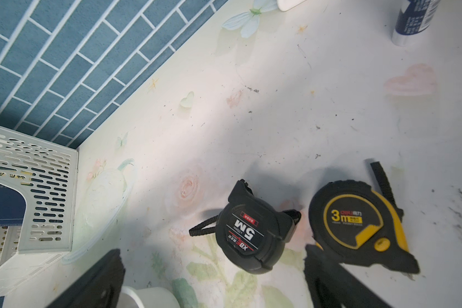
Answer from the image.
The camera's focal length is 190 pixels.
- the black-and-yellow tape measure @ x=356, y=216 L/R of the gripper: right
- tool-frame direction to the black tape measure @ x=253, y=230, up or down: down
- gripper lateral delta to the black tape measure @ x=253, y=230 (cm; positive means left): -4
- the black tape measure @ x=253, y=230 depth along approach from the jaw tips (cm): 7
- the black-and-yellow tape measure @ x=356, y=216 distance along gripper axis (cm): 5
